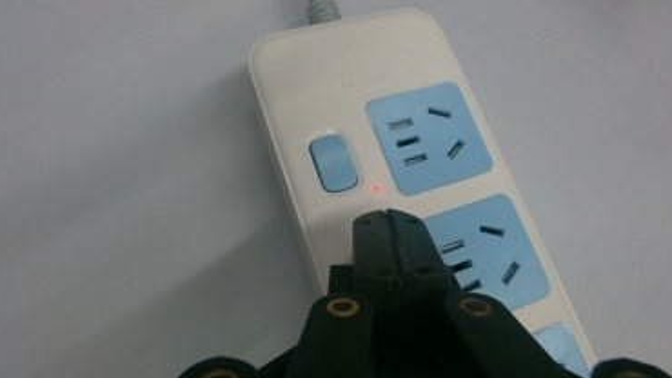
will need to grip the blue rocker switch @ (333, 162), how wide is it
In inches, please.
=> 0.5
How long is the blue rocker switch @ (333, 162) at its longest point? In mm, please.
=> 18
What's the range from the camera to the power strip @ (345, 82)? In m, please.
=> 0.128
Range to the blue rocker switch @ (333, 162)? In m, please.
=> 0.120
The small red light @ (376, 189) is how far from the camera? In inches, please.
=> 4.7
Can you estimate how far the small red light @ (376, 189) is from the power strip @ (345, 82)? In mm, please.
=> 38
